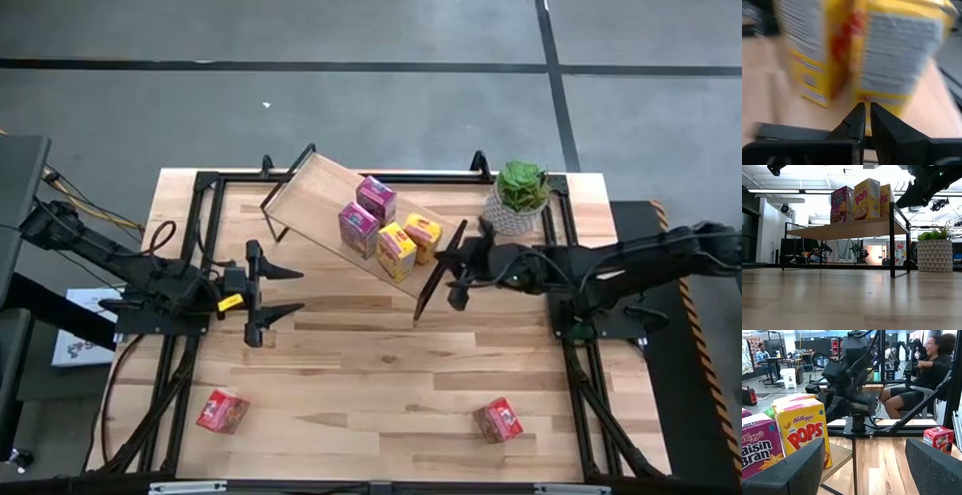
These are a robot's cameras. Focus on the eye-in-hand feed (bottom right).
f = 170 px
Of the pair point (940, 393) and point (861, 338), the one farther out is point (940, 393).
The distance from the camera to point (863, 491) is 0.45 m.
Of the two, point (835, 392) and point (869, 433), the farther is point (869, 433).
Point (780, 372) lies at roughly 4.85 m from the camera.
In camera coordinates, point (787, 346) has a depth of 4.87 m.
